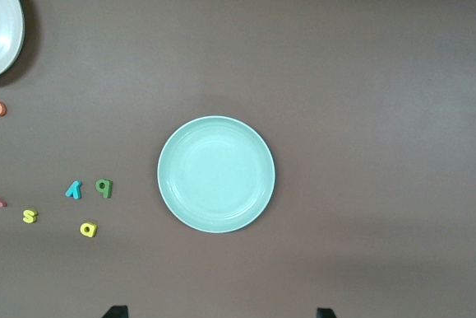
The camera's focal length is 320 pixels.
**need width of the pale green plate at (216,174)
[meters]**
My estimate is 0.200 meters.

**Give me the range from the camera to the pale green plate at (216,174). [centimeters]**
Around 55.7 centimeters.

